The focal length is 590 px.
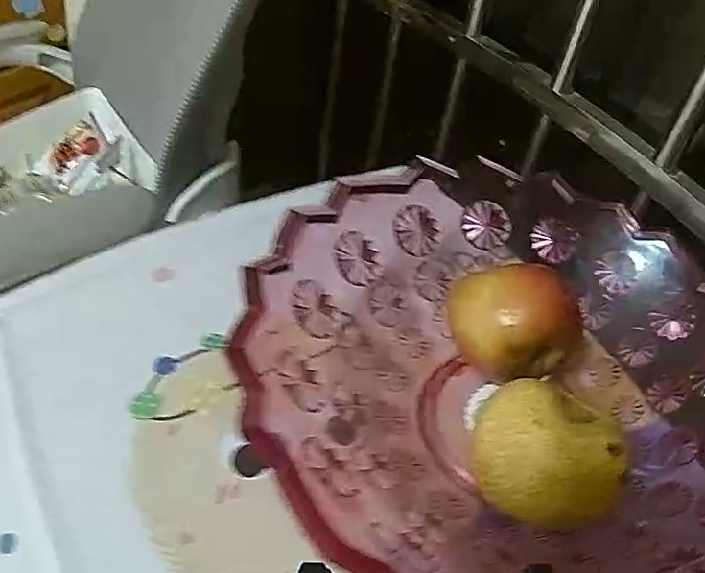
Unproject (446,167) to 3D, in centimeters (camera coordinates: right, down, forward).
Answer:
(5.2, -6.9, 33.3)

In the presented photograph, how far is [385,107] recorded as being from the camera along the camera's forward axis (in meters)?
0.698

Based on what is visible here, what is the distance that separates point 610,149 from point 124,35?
0.506m

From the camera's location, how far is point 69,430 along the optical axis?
27.3 cm

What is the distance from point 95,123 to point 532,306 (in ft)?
2.181

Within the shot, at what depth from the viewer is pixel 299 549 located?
0.240 meters

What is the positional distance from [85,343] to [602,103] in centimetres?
42.5

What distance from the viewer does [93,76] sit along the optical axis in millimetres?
682

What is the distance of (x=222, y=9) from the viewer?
0.408 metres

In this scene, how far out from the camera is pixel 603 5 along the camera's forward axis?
16.17 inches

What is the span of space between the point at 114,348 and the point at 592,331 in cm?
27.4

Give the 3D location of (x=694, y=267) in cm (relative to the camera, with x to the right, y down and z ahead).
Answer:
(20.0, -2.1, 31.1)

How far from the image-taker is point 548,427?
22.2cm

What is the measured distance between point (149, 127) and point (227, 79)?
106 millimetres

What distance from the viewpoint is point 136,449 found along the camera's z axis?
26.9 cm

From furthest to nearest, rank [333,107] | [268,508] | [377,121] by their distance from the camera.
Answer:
1. [333,107]
2. [377,121]
3. [268,508]

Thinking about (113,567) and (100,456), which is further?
(100,456)

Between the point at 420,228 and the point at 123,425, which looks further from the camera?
the point at 420,228

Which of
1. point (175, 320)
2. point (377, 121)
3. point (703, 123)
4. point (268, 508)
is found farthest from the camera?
point (377, 121)

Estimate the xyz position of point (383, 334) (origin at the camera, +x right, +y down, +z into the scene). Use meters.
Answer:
(0.016, 0.025, 0.308)

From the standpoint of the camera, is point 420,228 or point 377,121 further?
point 377,121

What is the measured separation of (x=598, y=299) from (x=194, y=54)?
1.164ft

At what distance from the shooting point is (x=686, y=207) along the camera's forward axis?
38.6 cm
